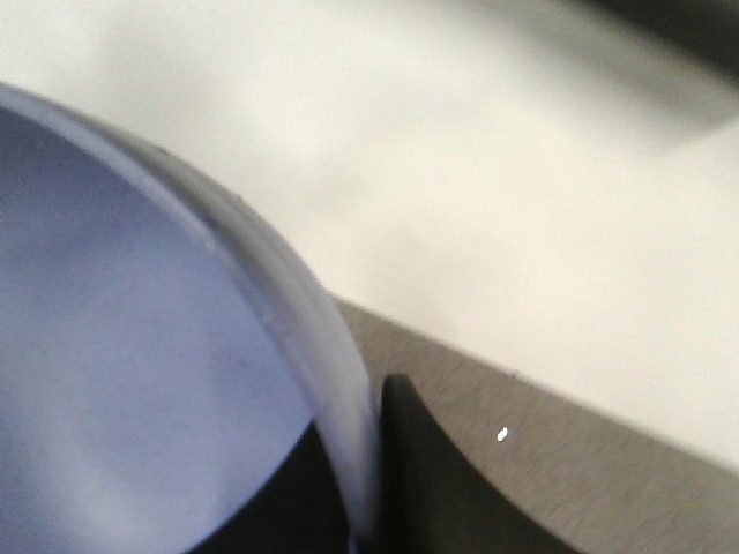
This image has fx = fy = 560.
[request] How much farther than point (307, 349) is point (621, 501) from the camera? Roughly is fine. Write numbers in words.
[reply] Three hundred sixty-four millimetres.
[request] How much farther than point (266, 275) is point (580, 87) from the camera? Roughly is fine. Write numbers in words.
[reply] Two hundred seventeen millimetres.
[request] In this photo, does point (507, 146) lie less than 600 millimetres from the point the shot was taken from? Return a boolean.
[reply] True
